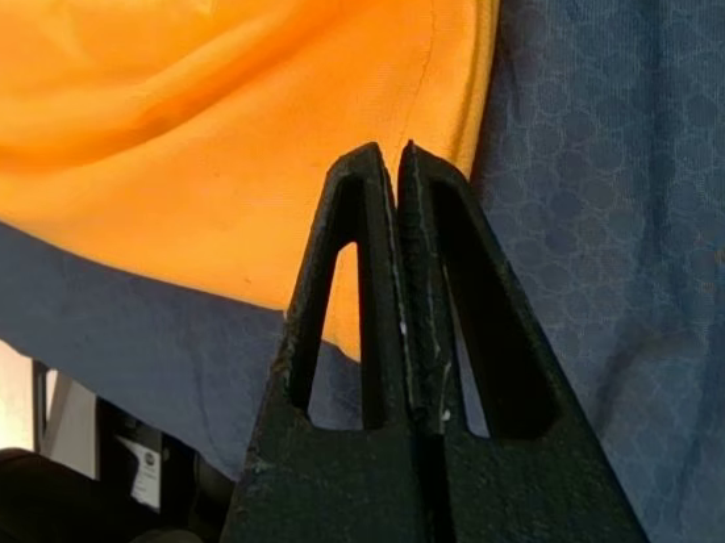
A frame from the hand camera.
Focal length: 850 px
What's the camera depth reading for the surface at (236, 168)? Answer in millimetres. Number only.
224
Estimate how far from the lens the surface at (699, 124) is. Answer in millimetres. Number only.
177
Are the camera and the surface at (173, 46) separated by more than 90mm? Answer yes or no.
yes
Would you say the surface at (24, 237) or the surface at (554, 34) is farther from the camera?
surface at (24, 237)
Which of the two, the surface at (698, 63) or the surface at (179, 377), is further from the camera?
surface at (179, 377)
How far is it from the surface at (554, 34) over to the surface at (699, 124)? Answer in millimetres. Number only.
35
